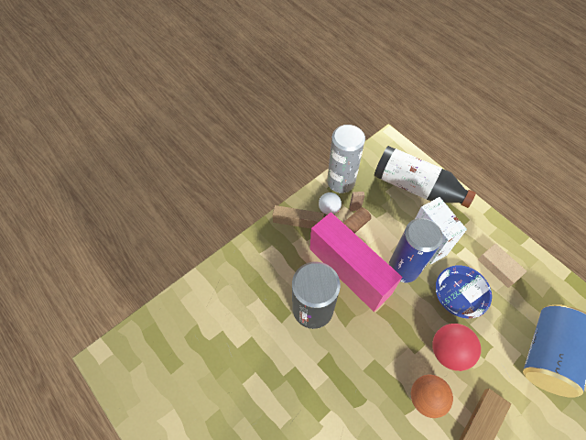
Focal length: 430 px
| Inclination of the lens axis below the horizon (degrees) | 62 |
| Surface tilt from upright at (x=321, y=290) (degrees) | 90 |
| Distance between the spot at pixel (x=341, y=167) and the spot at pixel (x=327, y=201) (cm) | 6.4 |
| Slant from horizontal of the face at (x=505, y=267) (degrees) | 1 |
